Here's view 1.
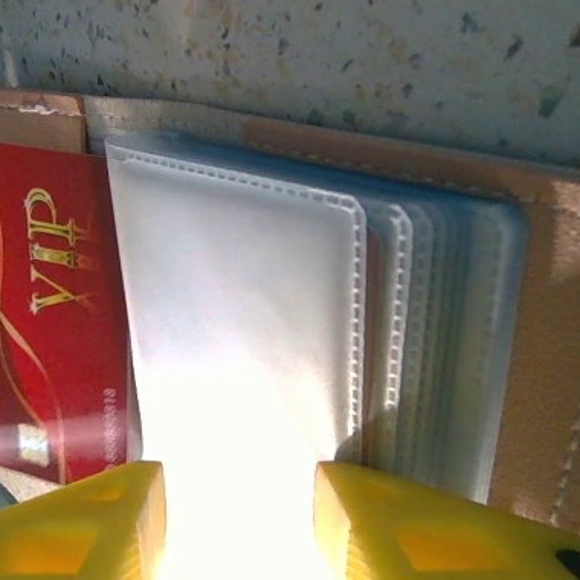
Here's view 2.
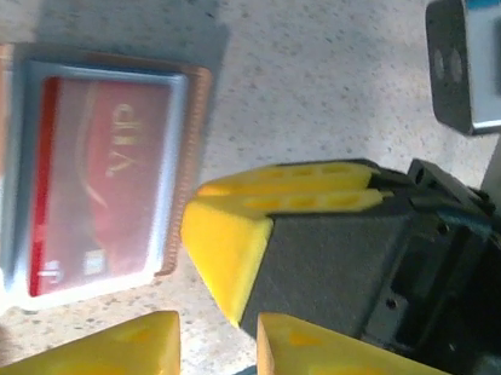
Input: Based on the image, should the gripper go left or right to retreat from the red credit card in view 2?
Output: right
